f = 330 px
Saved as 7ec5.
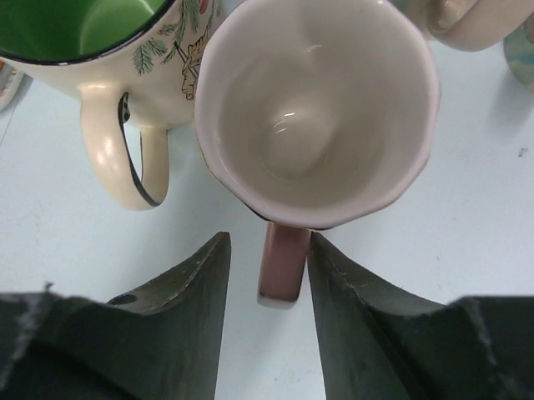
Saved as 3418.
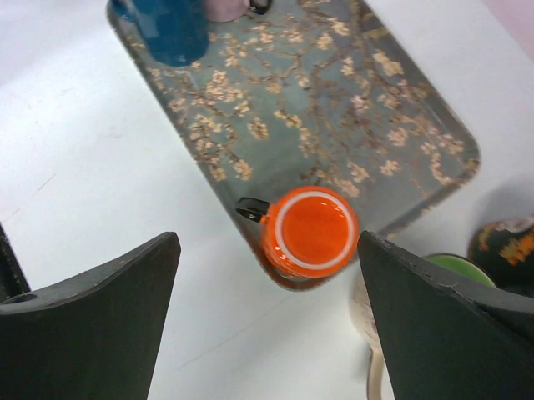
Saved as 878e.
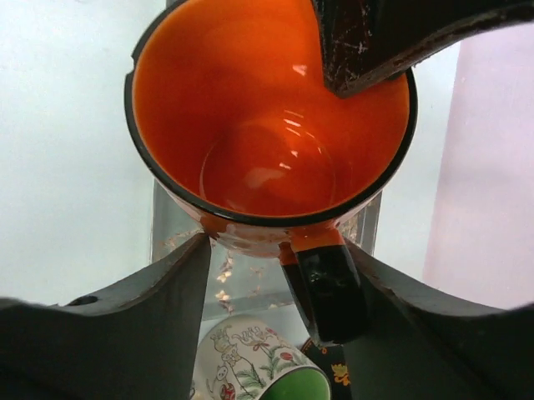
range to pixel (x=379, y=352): 81 mm
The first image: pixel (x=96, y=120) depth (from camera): 125 mm
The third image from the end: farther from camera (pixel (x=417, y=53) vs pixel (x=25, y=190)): pixel (x=25, y=190)
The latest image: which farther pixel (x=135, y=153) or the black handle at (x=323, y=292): pixel (x=135, y=153)
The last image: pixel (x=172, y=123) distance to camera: 129 mm
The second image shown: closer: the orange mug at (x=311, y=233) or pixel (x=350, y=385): the orange mug at (x=311, y=233)
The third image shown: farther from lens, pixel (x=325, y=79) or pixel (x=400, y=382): pixel (x=325, y=79)
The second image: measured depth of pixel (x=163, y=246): 127 mm
